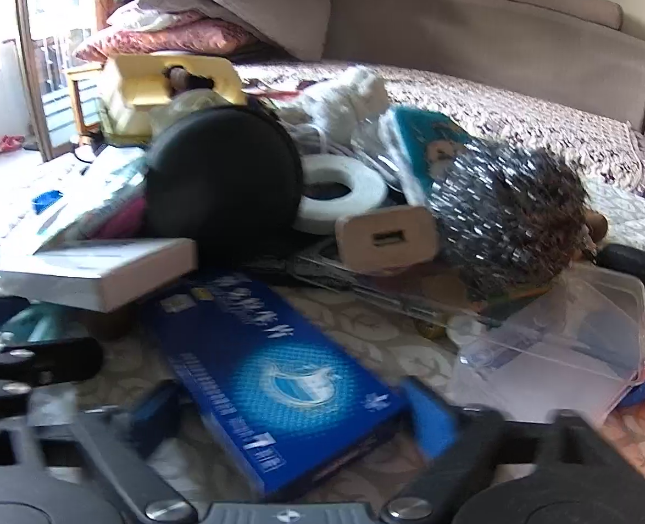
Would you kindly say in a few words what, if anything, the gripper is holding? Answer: Nothing is being held
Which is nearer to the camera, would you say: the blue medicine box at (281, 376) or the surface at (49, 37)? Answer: the blue medicine box at (281, 376)
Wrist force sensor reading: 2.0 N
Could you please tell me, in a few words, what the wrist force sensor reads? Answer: 2.0 N
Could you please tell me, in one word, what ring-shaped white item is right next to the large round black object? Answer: Roll
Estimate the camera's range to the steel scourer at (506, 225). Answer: About 13.8cm from the camera.
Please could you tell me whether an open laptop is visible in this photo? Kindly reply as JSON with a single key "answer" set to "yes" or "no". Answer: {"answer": "no"}
